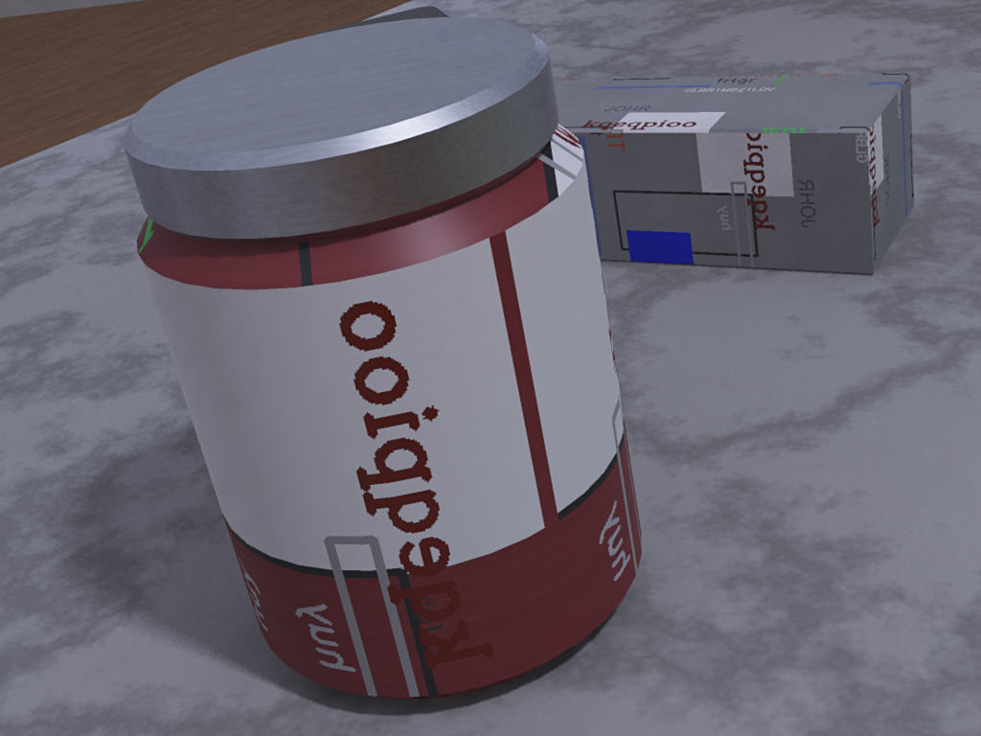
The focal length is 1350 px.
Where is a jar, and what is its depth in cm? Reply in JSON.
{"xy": [395, 349], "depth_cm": 20.6}
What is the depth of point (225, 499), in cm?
23.9
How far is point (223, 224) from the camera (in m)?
0.203
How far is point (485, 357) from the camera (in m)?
0.211
